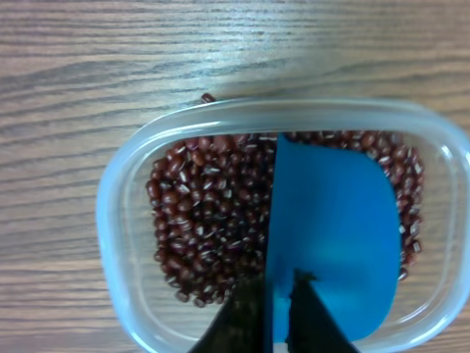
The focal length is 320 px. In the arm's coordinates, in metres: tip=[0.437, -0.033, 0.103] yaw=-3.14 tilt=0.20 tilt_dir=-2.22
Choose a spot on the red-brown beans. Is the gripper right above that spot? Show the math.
Red-brown beans: pixel (208, 235)
Spot straight below the gripper: (266, 210)
Offset right in the image ~ -0.029 m
Offset up in the image ~ -0.012 m
Image right, in the arm's axes = (cos(yaw), sin(yaw)) = (cos(-3.14), sin(-3.14)) = (-1.000, -0.002)
Image up, in the arm's axes = (-sin(yaw), cos(yaw)) = (0.002, -1.000)
Move = offset right * image right + offset up * image up = -0.029 * (-1.000, -0.002) + (-0.012) * (0.002, -1.000) = (0.029, 0.012) m
Goal = tip + move = (0.437, -0.033) + (0.029, 0.012) = (0.466, -0.021) m
Distance to move = sqrt(0.029**2 + 0.012**2) = 0.031 m
Lined up (within 0.02 m)? 0.031 >= 0.02, so no
